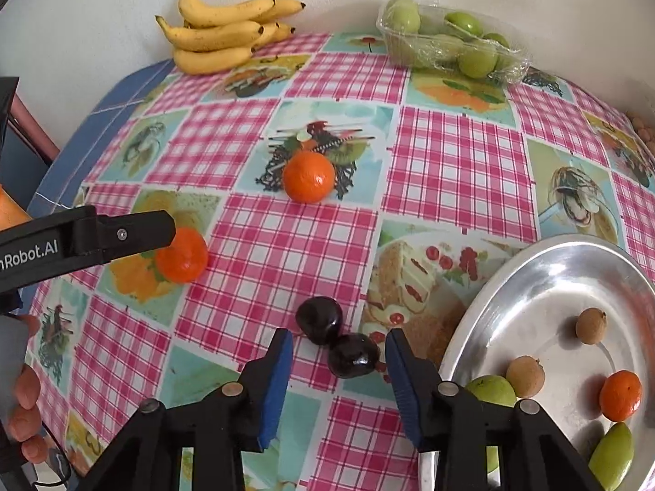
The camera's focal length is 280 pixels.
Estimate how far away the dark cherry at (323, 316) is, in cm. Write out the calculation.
True span: about 2.5 cm
Edge pixels: (304, 332), (339, 305)
Apparent span = sqrt((339 - 304)^2 + (332 - 305)^2) = 44 px
Distance from the camera = focal length * true span / apparent span = 280 * 2.5 / 44 = 15.9 cm
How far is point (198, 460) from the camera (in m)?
0.05
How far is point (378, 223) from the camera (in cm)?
19.0
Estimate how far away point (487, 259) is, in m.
0.17
